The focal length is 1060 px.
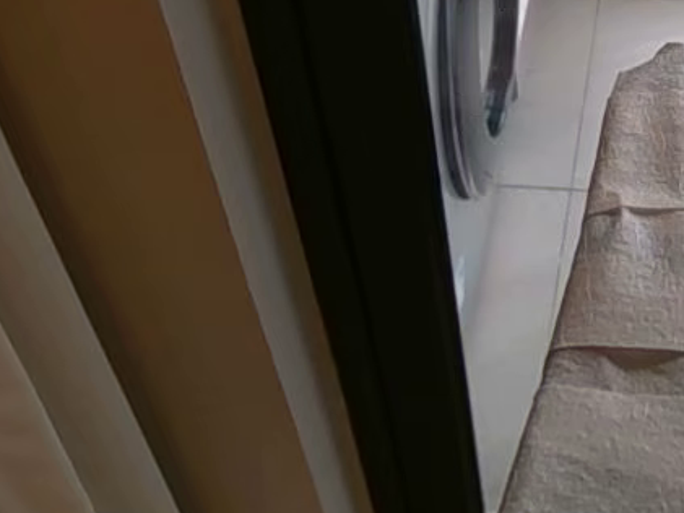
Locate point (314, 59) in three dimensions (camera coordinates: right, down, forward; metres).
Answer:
(-0.016, -0.127, 0.708)

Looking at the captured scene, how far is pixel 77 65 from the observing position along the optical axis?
63.5cm

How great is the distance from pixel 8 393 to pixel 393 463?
1.462ft

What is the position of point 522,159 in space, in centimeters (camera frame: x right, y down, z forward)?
(28.4, -14.8, 166.3)

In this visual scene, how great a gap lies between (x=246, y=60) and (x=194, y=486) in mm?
393

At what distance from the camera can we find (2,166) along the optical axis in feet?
2.107

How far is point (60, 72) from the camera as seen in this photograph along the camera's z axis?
642mm

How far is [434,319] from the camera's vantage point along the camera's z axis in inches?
34.76

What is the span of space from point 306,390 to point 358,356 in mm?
68

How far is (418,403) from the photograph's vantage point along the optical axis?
38.27 inches

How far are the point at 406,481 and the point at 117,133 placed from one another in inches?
20.80

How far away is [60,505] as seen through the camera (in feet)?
2.461

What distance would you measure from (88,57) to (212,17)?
2.86 inches

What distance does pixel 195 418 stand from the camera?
86.7cm

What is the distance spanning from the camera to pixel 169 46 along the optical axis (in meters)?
0.612

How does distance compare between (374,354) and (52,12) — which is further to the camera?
(374,354)

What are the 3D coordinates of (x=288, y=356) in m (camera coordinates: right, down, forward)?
(-0.034, 0.074, 0.833)

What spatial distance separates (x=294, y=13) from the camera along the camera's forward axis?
0.681 m

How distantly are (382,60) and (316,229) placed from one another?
166 mm
